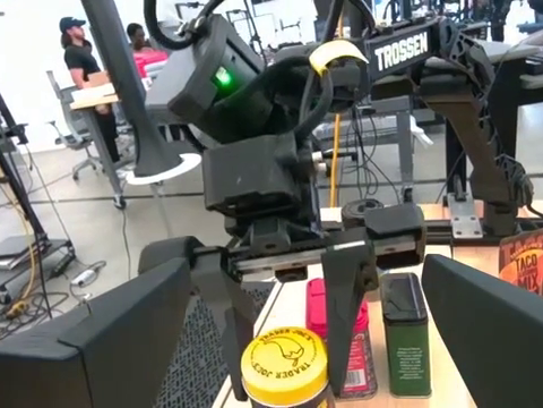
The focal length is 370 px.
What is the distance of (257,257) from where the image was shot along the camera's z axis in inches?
9.71

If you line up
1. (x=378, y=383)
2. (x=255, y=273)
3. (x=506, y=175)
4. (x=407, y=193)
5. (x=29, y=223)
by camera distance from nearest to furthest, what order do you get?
1. (x=255, y=273)
2. (x=378, y=383)
3. (x=506, y=175)
4. (x=407, y=193)
5. (x=29, y=223)

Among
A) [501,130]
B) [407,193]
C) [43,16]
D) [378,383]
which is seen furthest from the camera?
[43,16]

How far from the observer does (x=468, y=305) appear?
0.085 m

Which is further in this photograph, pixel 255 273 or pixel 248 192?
pixel 255 273

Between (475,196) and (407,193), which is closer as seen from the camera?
(475,196)

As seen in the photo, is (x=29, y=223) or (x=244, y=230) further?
(x=29, y=223)

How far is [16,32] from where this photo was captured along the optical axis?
4.129 metres

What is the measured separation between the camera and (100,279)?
7.969ft

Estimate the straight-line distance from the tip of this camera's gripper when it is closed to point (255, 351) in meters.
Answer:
0.121

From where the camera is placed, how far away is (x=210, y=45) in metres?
0.226

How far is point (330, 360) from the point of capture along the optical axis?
0.199 m

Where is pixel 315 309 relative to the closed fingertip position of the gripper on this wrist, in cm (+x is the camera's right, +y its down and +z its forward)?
(2.3, 6.5, 18.3)

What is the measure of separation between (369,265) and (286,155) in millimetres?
82

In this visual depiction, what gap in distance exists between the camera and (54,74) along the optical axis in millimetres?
4463

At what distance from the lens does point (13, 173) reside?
2.440 m

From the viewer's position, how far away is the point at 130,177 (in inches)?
78.20

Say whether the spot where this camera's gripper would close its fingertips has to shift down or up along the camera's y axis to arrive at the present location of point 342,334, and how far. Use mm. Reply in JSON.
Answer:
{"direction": "down", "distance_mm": 52}

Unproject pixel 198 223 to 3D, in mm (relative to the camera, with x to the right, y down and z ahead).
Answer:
(-564, 154, 2856)

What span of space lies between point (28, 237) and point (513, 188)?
10.183 ft

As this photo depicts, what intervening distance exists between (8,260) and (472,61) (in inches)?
118.51

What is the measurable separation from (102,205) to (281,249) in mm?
3910

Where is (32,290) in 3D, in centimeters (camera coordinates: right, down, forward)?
(-159.1, 57.6, 244.2)

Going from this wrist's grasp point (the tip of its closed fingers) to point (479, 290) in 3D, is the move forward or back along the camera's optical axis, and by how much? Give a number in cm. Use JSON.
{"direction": "back", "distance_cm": 2.8}

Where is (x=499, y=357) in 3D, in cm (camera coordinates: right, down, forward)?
(4.8, 3.2, 7.5)

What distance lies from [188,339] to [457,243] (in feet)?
2.035

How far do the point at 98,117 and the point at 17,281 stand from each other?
5.199 feet
